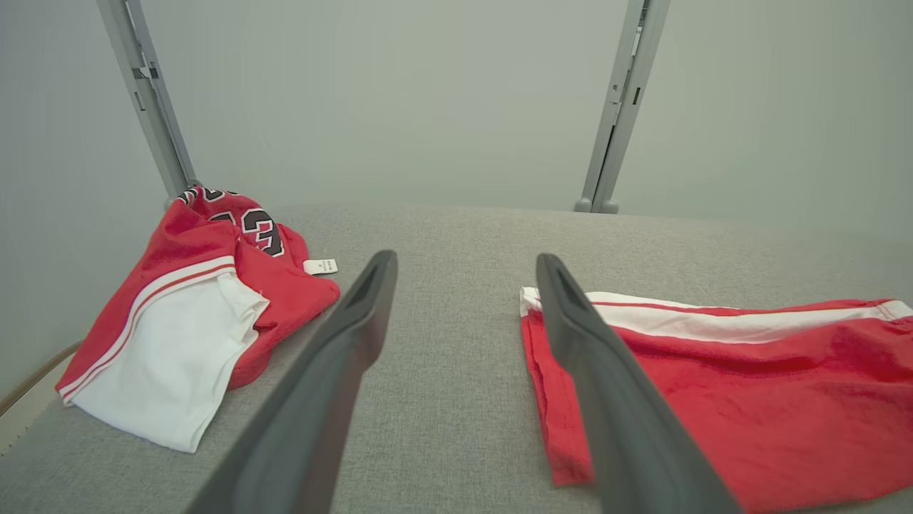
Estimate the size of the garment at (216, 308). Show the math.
Physical size: about 21.9 cm
Edge pixels: (135, 434), (274, 221)
Size in pixels = sqrt((274 - 135)^2 + (434 - 221)^2) = 254 px
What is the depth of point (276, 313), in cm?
27.0
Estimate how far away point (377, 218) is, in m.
0.462
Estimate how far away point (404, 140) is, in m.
0.796
